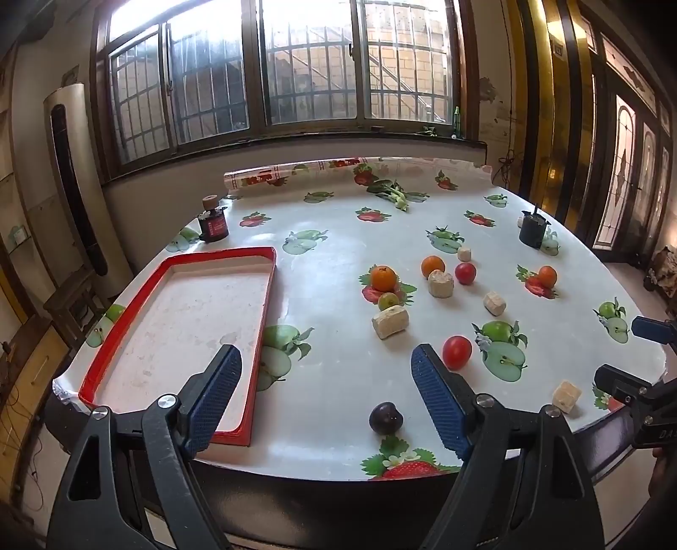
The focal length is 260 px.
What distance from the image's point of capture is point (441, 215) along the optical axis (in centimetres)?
55.4

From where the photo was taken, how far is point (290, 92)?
1.35 meters

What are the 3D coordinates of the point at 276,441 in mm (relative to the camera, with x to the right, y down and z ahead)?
(-42, 140, 189)

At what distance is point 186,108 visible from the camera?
1385mm

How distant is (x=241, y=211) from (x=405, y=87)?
1429mm

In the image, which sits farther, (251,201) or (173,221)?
(173,221)

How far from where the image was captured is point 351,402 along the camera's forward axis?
0.22 metres

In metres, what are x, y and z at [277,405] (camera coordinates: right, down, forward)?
(-0.044, 0.119, 0.219)

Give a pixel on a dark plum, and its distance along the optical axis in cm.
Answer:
(385, 418), 18.4 cm

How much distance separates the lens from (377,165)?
738 mm

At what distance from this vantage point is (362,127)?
1.37 meters

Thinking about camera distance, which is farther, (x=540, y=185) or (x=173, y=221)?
(x=173, y=221)

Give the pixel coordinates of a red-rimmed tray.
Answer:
(262, 296)

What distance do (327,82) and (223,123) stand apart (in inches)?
29.85

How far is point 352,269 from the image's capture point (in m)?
0.40

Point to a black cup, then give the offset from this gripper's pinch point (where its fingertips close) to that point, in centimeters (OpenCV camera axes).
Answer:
(534,229), offset (43.4, -13.5, 27.5)

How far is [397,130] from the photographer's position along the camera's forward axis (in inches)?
53.22

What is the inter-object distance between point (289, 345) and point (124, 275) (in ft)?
6.84

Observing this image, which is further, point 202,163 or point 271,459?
point 202,163

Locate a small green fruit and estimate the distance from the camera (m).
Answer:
[388,301], 0.296 m

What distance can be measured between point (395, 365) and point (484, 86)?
1.71 meters

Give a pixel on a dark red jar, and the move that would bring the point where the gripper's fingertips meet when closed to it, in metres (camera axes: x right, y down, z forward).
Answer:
[213,224], offset (-0.231, -0.143, 0.364)
